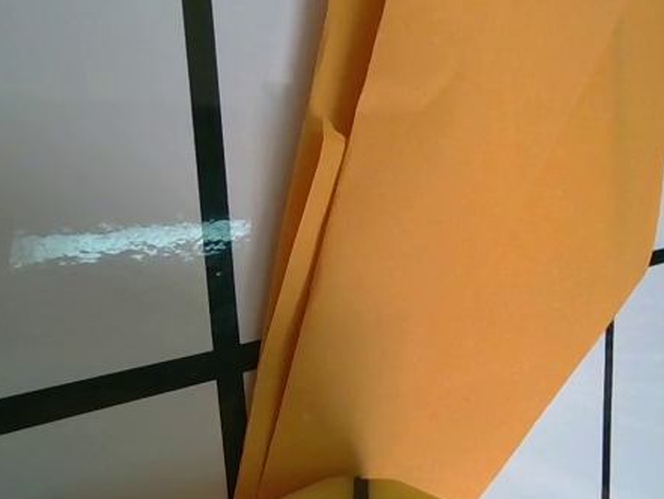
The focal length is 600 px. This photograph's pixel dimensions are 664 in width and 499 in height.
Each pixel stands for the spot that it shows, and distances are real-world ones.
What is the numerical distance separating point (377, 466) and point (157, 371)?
0.042 metres

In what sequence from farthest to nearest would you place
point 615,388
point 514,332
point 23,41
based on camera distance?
point 615,388, point 514,332, point 23,41

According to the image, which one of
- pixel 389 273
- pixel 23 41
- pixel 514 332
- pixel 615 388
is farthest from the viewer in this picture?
pixel 615 388

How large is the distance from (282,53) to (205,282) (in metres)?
0.033

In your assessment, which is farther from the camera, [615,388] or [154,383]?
[615,388]

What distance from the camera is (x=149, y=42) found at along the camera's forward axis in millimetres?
72

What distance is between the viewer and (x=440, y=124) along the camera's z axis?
0.314ft

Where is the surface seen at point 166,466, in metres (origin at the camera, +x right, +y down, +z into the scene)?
(-0.021, 0.028, 0.075)

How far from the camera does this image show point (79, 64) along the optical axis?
6.8cm

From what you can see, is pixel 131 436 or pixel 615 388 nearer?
pixel 131 436

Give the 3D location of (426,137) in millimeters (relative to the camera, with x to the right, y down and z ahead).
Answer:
(15, -17, 94)

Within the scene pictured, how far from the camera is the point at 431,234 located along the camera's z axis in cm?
9.7

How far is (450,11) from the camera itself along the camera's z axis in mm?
95

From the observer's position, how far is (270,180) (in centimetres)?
8.3

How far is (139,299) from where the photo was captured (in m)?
0.073

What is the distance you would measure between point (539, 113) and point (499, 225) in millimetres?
23

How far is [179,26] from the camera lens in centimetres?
7.4

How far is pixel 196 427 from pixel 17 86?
45 mm

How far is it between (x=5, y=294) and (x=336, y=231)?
43 millimetres

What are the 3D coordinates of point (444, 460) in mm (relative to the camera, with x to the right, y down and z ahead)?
(21, 38, 106)

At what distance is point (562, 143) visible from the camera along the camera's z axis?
0.119 m

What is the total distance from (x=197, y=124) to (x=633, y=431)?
0.452 feet

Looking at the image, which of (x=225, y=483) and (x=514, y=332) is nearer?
(x=225, y=483)
